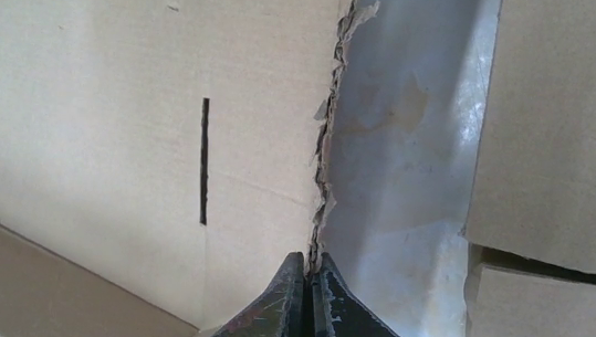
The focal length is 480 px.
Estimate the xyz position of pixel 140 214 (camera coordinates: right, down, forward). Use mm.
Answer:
(-83, 25, 255)

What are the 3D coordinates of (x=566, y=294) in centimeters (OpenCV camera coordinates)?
(7.4, 3.5, 12.6)

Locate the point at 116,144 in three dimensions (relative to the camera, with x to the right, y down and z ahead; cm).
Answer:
(-9.4, -1.2, 25.4)

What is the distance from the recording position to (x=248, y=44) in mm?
197

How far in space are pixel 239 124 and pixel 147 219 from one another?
0.08 metres

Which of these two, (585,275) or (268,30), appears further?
(268,30)

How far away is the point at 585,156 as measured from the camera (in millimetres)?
116

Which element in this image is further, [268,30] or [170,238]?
[170,238]

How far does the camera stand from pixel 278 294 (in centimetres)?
10.6

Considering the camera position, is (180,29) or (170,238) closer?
(180,29)

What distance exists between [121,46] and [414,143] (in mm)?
150

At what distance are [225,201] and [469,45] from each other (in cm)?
12.3

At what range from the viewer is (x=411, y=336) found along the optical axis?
19.4cm

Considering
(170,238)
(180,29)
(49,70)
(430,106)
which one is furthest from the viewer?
(49,70)

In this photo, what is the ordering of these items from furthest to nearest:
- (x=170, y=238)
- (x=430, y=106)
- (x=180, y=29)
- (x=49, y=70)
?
(x=49, y=70) > (x=170, y=238) > (x=180, y=29) > (x=430, y=106)

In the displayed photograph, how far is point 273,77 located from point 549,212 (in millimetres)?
115

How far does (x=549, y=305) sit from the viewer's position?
128mm

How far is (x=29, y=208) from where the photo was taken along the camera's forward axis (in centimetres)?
31.4

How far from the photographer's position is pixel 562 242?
0.402 ft

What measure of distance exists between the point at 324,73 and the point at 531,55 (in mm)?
80

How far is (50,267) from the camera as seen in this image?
29.4 cm

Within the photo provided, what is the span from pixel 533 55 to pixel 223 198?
0.476 feet

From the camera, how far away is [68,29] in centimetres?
25.6
